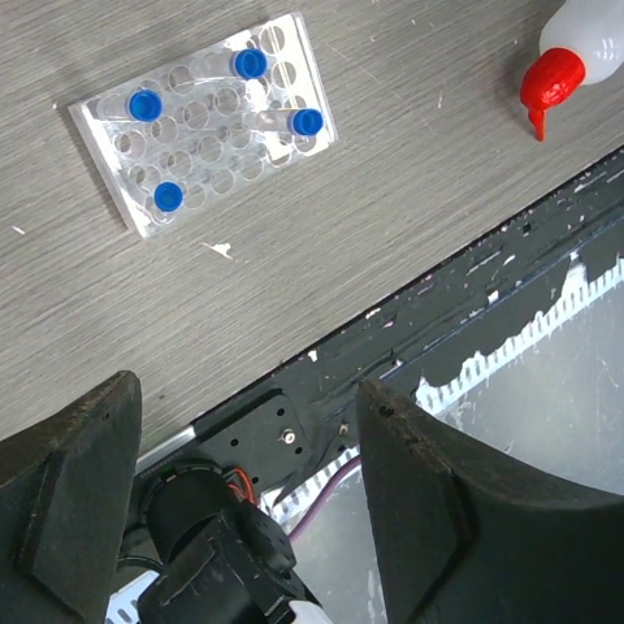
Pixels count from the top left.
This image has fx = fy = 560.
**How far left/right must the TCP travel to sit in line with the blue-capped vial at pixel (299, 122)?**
right: 24 millimeters

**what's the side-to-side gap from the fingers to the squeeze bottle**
right: 235 millimeters

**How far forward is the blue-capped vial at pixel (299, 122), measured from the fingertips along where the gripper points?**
around 164 millimeters

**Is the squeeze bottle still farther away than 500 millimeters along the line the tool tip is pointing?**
no

